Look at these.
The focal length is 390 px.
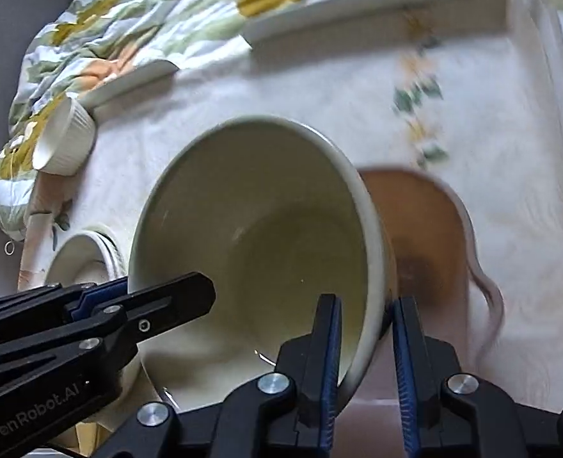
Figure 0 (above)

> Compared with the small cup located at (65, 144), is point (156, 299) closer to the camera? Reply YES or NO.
YES
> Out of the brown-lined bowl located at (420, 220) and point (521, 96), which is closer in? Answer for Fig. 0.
The brown-lined bowl located at (420, 220)
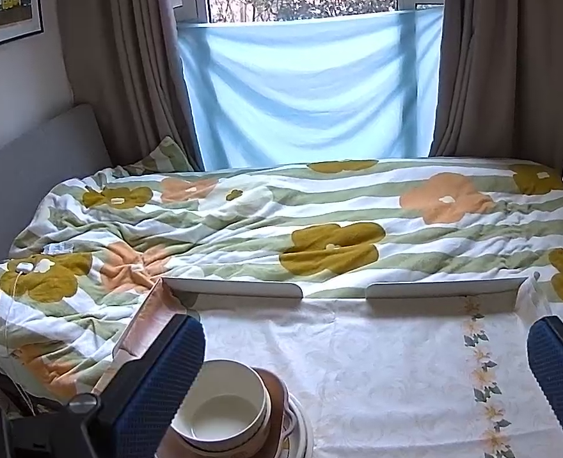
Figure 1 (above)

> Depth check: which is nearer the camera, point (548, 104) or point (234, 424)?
Point (234, 424)
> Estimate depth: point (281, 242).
Approximately 114.1 cm
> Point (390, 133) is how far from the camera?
Approximately 171.7 cm
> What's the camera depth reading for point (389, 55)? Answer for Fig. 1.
Approximately 154.8 cm
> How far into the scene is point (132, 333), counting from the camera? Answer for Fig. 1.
Approximately 60.1 cm
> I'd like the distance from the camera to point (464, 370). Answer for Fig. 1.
Approximately 46.6 cm
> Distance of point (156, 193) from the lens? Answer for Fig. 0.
Approximately 15.3 cm
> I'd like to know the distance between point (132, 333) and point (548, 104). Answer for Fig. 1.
Approximately 163.6 cm
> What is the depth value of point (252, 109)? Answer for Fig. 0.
Approximately 34.3 cm
